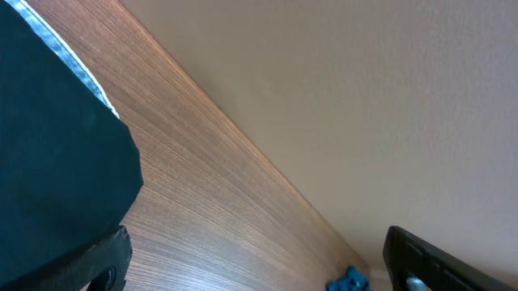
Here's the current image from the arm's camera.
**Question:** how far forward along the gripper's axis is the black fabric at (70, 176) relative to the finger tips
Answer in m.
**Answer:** 0.082 metres ahead.

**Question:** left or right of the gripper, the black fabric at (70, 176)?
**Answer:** Hmm, left.

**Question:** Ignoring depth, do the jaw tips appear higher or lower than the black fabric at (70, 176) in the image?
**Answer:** The jaw tips are lower in the image.

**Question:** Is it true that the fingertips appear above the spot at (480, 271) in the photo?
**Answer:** Yes.

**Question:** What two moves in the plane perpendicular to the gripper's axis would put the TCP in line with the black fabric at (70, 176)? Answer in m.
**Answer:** Shift 0.130 metres to the left and 0.026 metres down.

